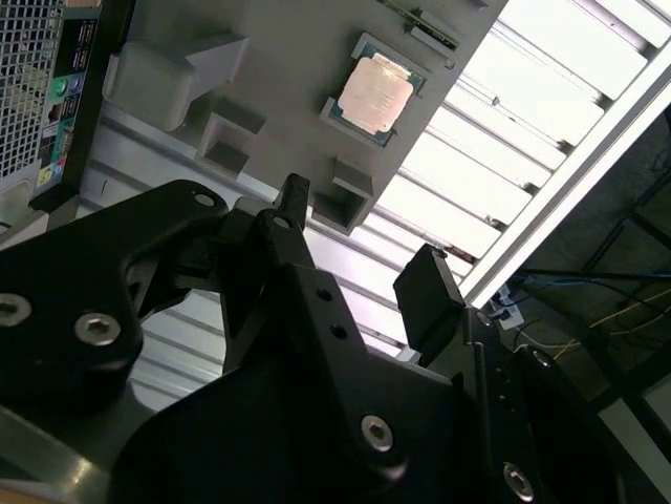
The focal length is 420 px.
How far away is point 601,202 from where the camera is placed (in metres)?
1.19

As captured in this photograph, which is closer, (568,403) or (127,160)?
(568,403)

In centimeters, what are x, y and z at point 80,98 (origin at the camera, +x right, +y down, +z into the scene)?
(-18.2, -10.9, 29.4)

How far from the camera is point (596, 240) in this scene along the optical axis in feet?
4.09

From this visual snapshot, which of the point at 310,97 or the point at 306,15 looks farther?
the point at 310,97

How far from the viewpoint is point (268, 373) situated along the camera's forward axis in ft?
0.24

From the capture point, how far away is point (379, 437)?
6.3cm

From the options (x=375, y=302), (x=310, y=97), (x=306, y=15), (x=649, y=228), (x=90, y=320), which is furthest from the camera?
(x=649, y=228)

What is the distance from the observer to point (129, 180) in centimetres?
34.5

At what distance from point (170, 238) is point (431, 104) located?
26.0 cm

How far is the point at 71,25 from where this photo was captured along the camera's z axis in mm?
246

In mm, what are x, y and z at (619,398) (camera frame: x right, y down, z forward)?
(1080, 563, 1554)

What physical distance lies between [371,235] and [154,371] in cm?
29.0

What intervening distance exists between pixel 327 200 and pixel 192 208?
0.794ft

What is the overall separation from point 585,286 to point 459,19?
4.307 feet

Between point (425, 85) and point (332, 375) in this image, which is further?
point (425, 85)

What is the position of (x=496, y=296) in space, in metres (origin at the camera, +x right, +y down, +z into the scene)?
(0.522, 0.150, 1.330)

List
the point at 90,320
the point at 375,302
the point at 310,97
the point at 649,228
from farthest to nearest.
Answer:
1. the point at 649,228
2. the point at 375,302
3. the point at 310,97
4. the point at 90,320

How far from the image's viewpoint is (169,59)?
0.17m

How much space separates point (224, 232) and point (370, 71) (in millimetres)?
214

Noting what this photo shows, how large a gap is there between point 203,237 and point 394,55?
0.23 meters

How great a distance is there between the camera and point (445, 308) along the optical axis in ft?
0.41

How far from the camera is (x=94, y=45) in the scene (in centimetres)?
27.8
